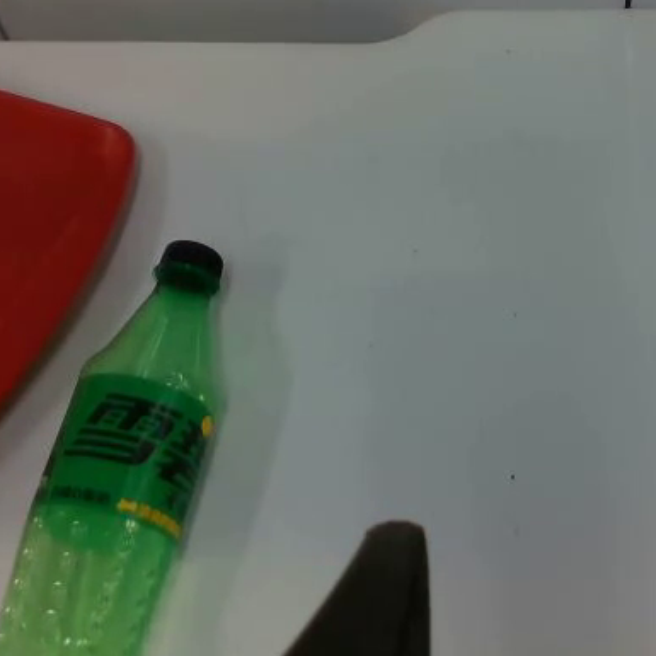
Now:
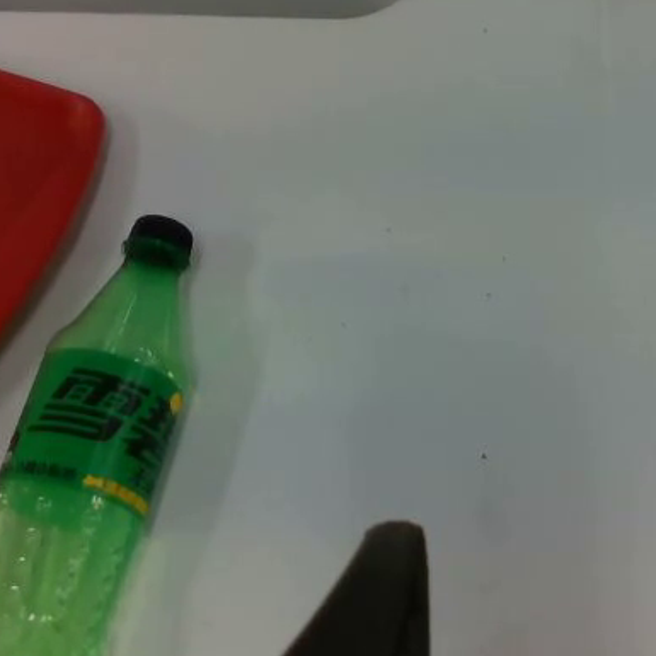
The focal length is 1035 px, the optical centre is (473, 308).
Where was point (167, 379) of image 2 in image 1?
[199, 402]
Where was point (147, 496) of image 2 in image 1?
[180, 520]
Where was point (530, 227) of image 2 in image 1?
[555, 247]
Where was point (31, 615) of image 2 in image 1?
[67, 639]
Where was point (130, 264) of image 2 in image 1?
[161, 290]
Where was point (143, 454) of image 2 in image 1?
[176, 477]
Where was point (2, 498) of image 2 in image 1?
[38, 522]
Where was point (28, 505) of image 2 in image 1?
[63, 529]
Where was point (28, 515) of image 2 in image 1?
[63, 539]
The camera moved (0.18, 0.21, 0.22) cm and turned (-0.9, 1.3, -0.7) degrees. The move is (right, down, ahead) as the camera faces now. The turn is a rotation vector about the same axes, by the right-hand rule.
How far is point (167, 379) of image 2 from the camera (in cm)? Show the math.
In image 1: (199, 402)
Lens distortion: small
Corrected for the turn = (199, 402) rotated by (0.9, -1.3, 0.7) degrees = (173, 383)
Parallax in x = 173 − 167 = 6 px, too small to triangulate
Depth by eye ≈ 45.7 cm
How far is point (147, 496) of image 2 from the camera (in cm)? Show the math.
In image 1: (180, 520)
Lens distortion: small
Corrected for the turn = (180, 520) rotated by (0.9, -1.3, 0.7) degrees = (153, 501)
Parallax in x = 153 − 147 = 6 px, too small to triangulate
Depth by eye ≈ 44.2 cm
